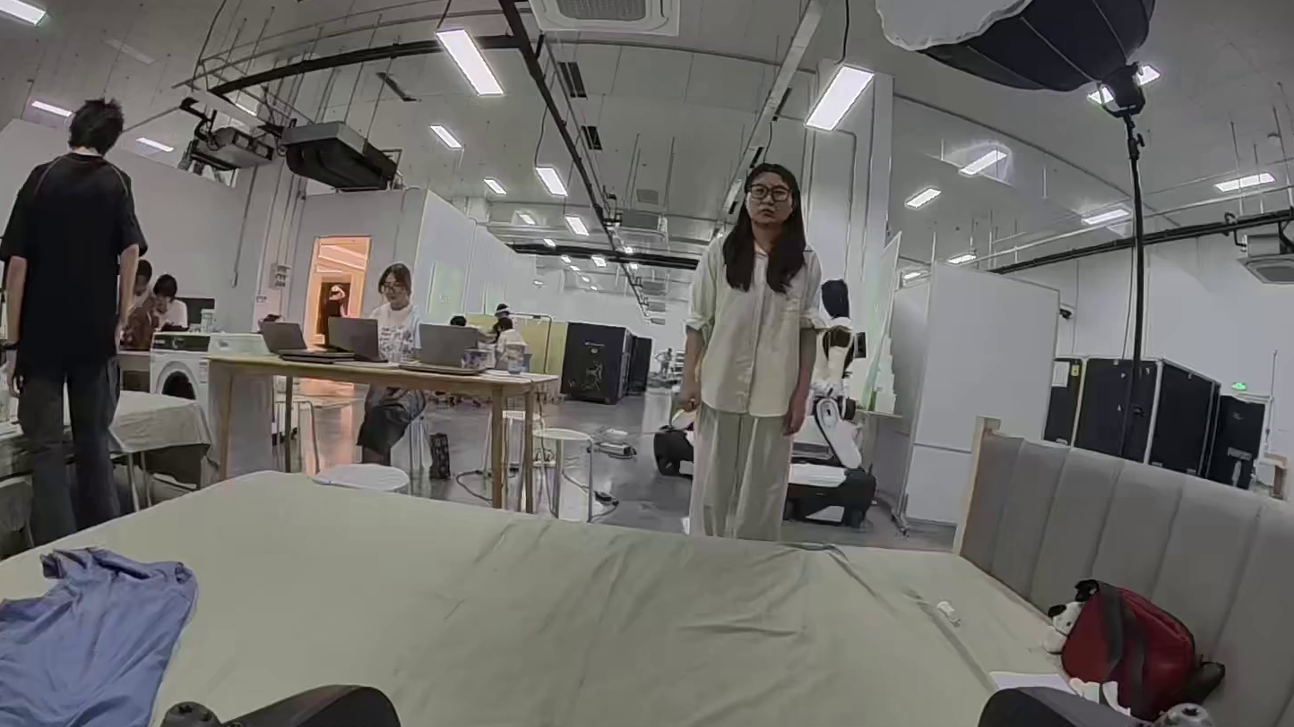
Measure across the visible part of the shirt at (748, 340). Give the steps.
Physical size ≈ 54.7 cm
Edge pixels: (740, 413), (759, 251)
Apparent size = √((759 − 740)² + (413 − 251)²) = 163 px
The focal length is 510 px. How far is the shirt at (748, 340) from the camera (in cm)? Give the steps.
Distance from the camera = focal length × physical size / apparent size = 510 × 54.7 / 163 = 171.1 cm
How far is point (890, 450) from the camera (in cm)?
353.6
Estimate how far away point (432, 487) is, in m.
2.846
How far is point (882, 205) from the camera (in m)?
5.602
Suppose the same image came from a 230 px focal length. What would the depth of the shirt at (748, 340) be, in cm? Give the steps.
Distance from the camera = focal length × physical size / apparent size = 230 × 54.7 / 163 = 77.2 cm
